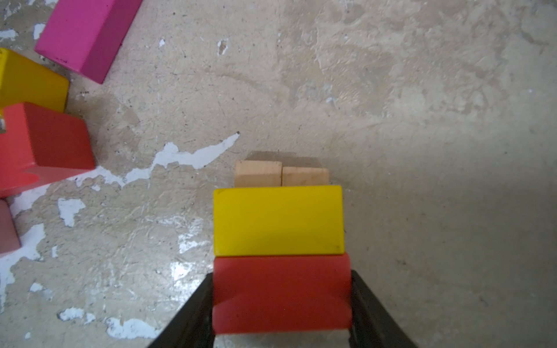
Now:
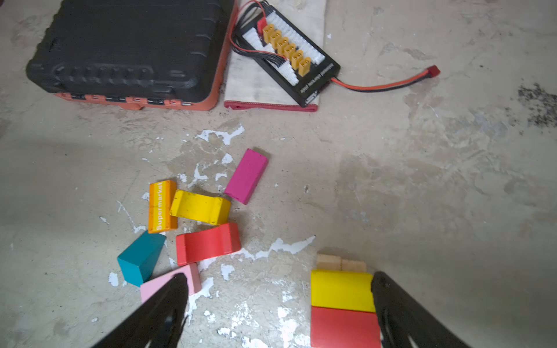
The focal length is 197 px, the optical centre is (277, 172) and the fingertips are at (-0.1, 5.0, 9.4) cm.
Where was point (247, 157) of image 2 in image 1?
out of view
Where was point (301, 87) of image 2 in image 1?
out of view
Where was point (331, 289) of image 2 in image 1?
[254, 219]
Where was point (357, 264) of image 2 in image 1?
[313, 172]
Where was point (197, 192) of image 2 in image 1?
out of view
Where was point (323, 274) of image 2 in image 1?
[237, 192]
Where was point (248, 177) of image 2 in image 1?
[86, 15]
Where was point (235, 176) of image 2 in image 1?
[55, 16]
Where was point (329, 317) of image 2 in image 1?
[249, 272]
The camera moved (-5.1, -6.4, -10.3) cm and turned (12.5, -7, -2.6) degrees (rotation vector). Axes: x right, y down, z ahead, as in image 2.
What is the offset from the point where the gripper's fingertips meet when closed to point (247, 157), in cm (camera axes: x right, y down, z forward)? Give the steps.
Match in image 1: out of view, so can't triangulate
Depth ≈ 24.5 cm
Right of the camera ≈ -3.8 cm
Down from the camera ≈ -1.7 cm
Offset = (right, down, depth) - fingertips = (-3.8, -1.7, 24.5) - (-0.1, 5.0, 9.4) = (-3.7, -6.7, 15.1) cm
Between the fingers? no
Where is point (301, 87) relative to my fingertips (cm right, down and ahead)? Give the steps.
Match in image 1: out of view, so can't triangulate
Depth ≈ 24.9 cm
Right of the camera ≈ 3.0 cm
Down from the camera ≈ -10.2 cm
Offset = (right, down, depth) - fingertips = (3.0, -10.2, 24.9) - (-0.1, 5.0, 9.4) = (3.1, -15.2, 15.5) cm
Between the fingers? no
